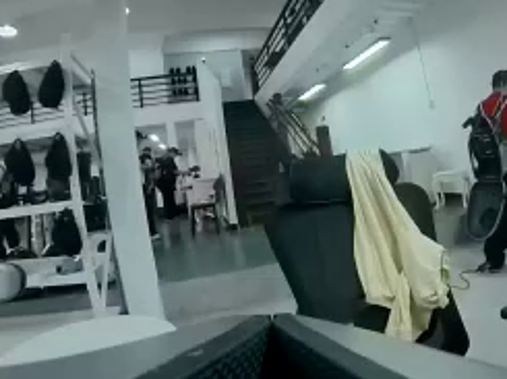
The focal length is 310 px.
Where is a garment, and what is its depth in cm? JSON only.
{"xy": [400, 243], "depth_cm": 82.5}
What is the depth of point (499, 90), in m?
2.081
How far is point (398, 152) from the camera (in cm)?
440.5
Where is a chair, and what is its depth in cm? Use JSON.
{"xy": [311, 239], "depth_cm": 88.0}
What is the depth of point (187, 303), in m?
2.290
